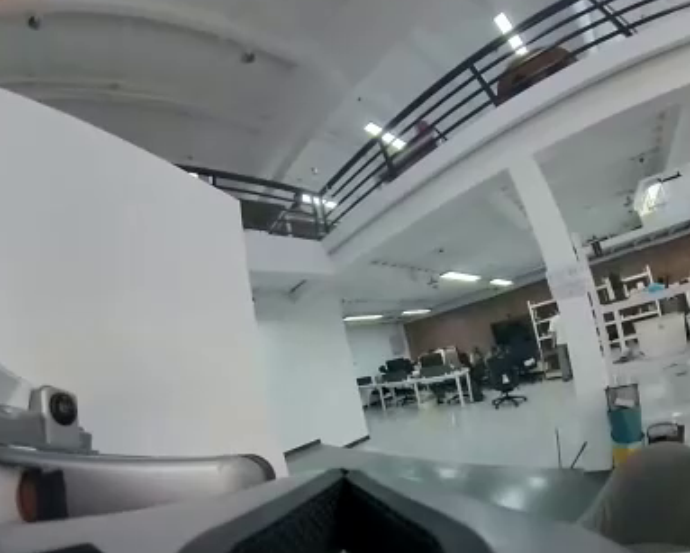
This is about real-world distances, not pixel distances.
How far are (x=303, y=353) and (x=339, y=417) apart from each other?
1282 mm

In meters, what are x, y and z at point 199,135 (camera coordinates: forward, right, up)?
(4.701, -2.675, 2.726)

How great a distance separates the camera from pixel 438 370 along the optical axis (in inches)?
217.60

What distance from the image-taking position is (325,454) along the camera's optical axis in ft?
11.07

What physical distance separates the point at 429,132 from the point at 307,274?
7.037 feet

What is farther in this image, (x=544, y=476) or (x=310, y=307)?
(x=310, y=307)

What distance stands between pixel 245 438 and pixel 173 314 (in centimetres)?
52.2

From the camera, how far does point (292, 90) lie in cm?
416.6

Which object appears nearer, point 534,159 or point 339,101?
point 534,159

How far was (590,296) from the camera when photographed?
150.2 centimetres

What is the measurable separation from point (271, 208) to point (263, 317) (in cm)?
167.3

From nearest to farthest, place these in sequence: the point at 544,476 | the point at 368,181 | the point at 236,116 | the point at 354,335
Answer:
the point at 544,476, the point at 368,181, the point at 236,116, the point at 354,335

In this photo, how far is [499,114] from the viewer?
191.6 centimetres

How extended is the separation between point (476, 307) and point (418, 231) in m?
3.93

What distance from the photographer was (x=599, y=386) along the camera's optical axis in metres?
1.32

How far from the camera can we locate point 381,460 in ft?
9.29

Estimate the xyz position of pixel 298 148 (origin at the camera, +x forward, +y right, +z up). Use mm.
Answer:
(4911, -840, 2348)

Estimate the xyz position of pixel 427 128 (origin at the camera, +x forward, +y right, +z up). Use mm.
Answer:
(2791, 858, 1605)

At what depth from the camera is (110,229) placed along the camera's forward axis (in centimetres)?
82.7

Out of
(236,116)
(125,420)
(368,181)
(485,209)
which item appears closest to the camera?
(125,420)

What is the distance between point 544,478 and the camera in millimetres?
1394

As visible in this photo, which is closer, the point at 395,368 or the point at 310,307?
the point at 310,307

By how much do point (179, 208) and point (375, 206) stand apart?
7.149 feet
